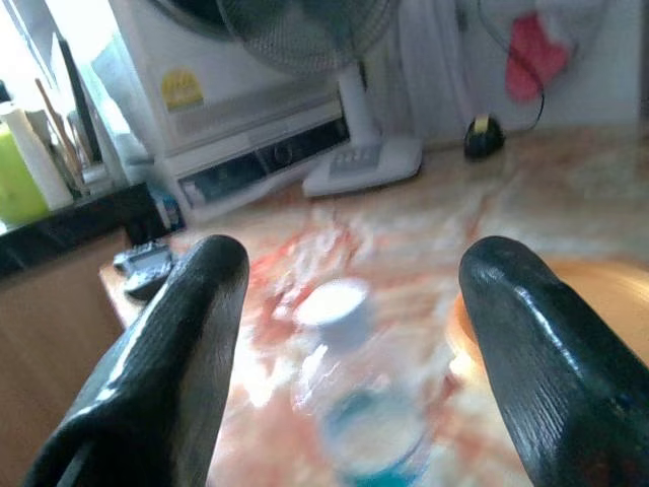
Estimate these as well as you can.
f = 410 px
- what is distance of the point at (434, 471) to the camera
a) 6.3 inches
b) 14.7 inches
c) 9.6 inches
d) 4.1 inches
- c)
- Find out if the point at (357, 79) is farther than 17 inches from the camera
a) No
b) Yes
- b)
- So which is further, the point at (141, 52) or the point at (553, 407)?
a) the point at (141, 52)
b) the point at (553, 407)
- a)
- distance the point at (141, 52) and the point at (17, 143)
a) 15.9 inches
b) 8.5 inches
c) 4.6 inches
- a)
- How far does the camera sit from the point at (17, 143)?
a) 40.1 inches
b) 61.0 inches
- a)
- How far does the point at (178, 108) lie from the point of view of this shot?
a) 39.3 inches
b) 27.4 inches
- a)
- camera to the point at (491, 317) distance pls
a) 6.3 inches
b) 3.5 inches
c) 1.9 inches
- b)
- How far is the point at (357, 79) located from the point at (434, 471)?
a) 48.6 inches
b) 31.0 inches
- b)
